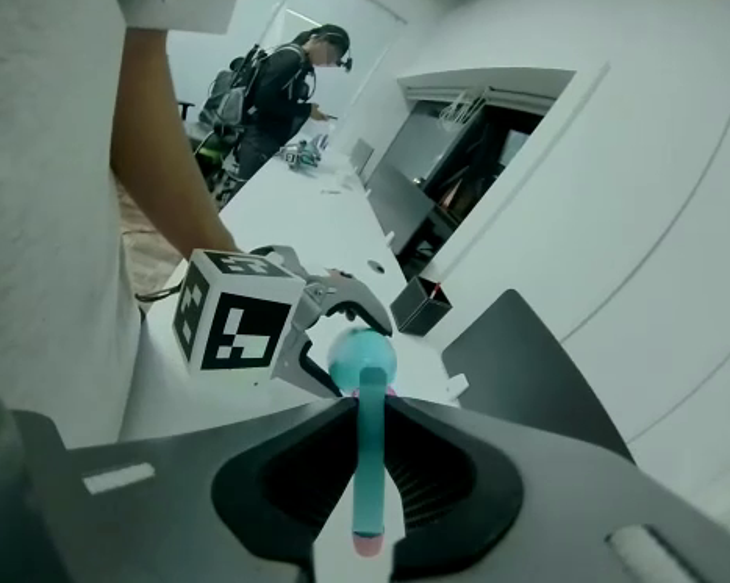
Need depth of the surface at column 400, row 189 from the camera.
0.957 m
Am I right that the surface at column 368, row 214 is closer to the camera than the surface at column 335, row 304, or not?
Nope
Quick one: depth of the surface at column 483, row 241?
0.764 m
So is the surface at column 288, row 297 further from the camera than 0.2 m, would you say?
Nope
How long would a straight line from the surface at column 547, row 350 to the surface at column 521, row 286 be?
0.359 m
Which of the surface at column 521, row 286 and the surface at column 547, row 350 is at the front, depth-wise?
The surface at column 547, row 350
